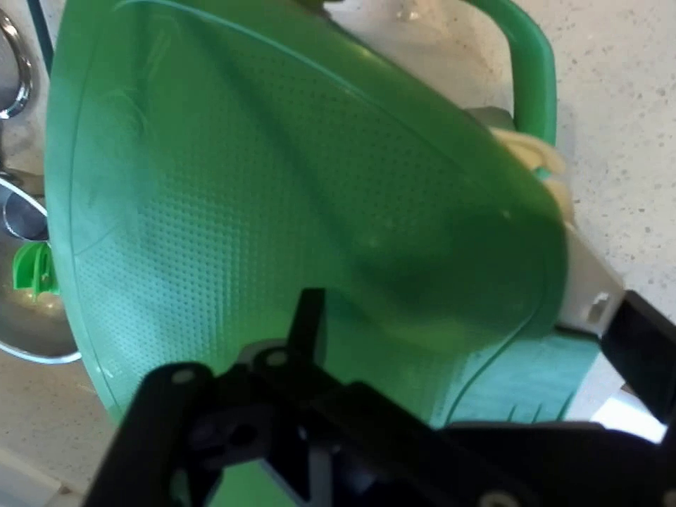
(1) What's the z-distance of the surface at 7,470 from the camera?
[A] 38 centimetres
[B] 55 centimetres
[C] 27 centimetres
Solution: [B] 55 centimetres
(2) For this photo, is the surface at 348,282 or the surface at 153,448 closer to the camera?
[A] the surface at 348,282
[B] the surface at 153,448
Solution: [B] the surface at 153,448
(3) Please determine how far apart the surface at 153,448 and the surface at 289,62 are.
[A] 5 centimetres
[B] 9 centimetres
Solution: [B] 9 centimetres
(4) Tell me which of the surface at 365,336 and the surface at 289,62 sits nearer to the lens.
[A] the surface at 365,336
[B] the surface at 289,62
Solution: [B] the surface at 289,62
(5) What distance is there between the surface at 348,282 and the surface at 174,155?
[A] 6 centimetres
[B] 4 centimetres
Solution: [A] 6 centimetres
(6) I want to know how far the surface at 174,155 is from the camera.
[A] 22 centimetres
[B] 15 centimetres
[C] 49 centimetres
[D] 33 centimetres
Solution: [B] 15 centimetres
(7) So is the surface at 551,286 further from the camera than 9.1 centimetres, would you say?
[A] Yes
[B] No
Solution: [A] Yes
